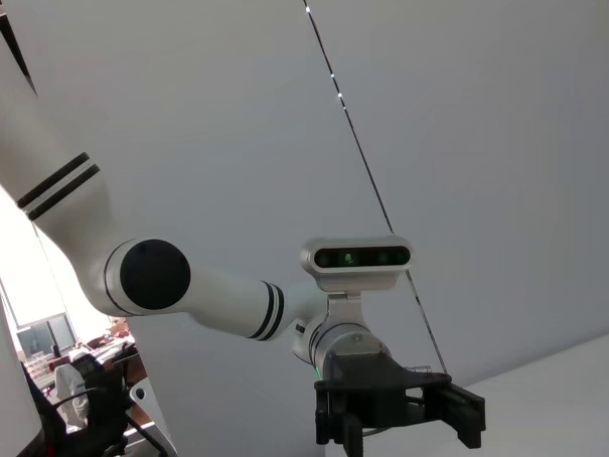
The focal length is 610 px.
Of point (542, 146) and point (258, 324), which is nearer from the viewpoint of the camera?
point (258, 324)

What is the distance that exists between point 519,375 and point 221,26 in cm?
63.9

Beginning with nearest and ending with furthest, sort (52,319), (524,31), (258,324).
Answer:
(258,324)
(524,31)
(52,319)

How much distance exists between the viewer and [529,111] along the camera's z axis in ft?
2.845

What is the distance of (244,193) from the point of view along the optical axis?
883 mm

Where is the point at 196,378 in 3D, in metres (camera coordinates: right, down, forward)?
(-0.158, 0.221, 0.897)

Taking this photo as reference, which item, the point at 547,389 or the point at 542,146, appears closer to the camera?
the point at 547,389

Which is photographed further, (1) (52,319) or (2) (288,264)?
(1) (52,319)

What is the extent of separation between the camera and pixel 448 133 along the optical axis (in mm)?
873

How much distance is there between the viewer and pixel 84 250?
1.626 feet

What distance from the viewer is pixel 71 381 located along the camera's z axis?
4.211 meters

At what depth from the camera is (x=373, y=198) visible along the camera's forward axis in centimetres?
87.7

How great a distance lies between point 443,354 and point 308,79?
1.460ft

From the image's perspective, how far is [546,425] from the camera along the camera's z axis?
0.660 m

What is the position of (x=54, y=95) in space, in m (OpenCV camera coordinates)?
(-0.355, -0.190, 0.881)

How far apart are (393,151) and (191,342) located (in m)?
0.404

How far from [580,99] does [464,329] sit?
366 mm

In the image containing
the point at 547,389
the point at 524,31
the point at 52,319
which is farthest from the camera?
the point at 52,319

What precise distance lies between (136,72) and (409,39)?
390mm

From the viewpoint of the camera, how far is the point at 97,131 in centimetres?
88.2

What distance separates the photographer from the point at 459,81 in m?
0.868

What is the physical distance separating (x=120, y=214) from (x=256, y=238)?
198mm

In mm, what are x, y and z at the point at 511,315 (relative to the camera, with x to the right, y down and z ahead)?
(301, 126, 883)
